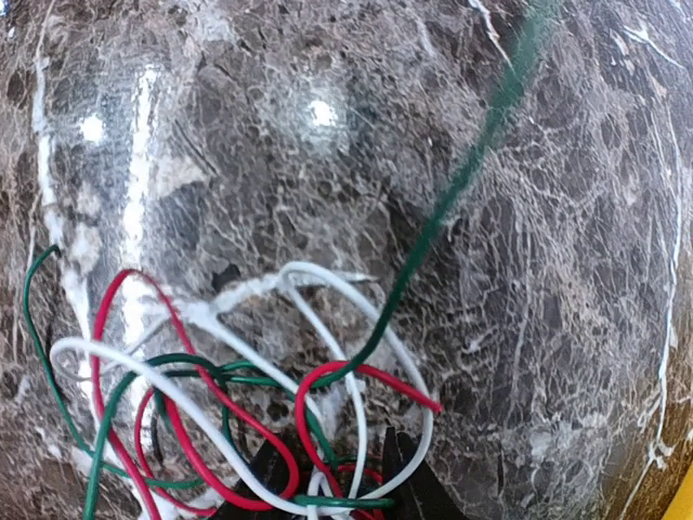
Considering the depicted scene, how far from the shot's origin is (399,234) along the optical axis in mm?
106

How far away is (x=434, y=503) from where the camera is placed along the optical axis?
60 mm

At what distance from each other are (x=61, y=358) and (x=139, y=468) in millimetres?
40

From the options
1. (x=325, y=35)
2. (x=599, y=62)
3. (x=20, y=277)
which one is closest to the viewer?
(x=20, y=277)

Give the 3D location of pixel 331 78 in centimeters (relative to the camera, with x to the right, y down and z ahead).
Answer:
(-0.1, -5.7, 10.6)

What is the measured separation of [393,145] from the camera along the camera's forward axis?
0.108m

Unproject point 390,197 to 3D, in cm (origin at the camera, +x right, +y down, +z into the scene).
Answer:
(1.6, -1.8, 10.6)

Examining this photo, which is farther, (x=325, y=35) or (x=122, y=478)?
(x=325, y=35)

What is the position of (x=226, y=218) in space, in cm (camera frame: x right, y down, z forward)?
(-3.0, -1.2, 9.8)

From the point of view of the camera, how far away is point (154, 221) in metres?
0.095

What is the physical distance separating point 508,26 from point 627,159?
0.258 ft

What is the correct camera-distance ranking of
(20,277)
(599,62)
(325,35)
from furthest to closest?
(599,62) > (325,35) > (20,277)

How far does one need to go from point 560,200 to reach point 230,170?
0.370 feet

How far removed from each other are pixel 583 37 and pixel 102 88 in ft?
0.672

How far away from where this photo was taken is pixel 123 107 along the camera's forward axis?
0.313 ft

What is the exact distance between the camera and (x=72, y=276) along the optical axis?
3.53 inches

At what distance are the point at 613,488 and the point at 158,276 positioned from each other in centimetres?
20.4

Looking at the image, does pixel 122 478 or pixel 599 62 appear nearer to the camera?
pixel 122 478

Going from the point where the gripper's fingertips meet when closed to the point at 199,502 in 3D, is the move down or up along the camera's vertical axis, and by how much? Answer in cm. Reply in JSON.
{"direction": "down", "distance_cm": 2.1}

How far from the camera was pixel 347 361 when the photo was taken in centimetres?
10.0

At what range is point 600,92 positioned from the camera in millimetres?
127

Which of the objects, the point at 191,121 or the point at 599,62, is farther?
the point at 599,62

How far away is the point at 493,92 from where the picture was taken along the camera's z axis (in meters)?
0.116

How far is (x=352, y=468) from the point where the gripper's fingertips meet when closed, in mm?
9

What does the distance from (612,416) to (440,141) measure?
13.2 cm

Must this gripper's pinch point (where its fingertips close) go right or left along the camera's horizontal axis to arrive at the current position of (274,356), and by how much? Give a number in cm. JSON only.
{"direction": "left", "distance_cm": 1.7}

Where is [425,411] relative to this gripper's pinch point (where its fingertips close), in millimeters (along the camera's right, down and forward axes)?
(26, -7, 9)
